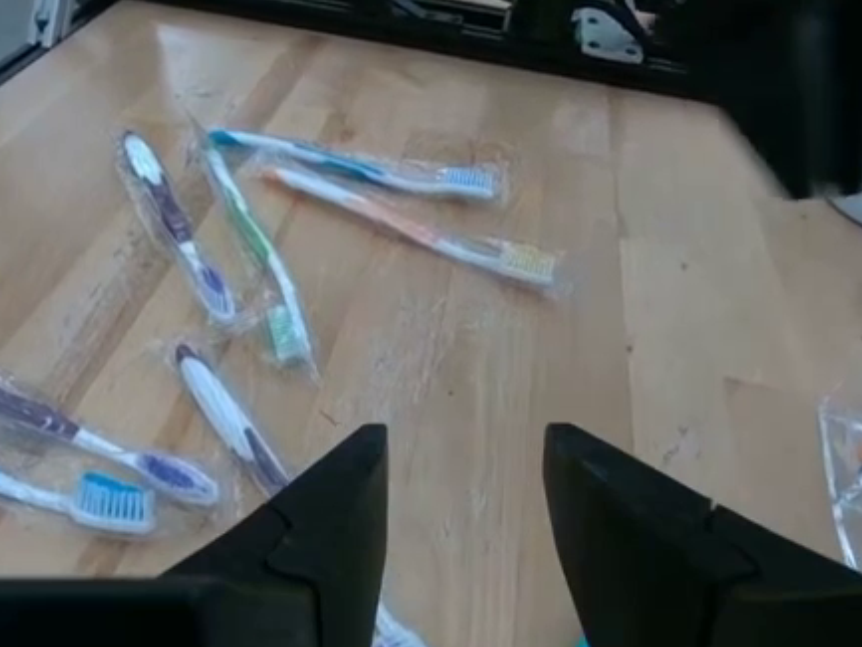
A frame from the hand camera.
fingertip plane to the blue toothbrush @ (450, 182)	30.3 cm
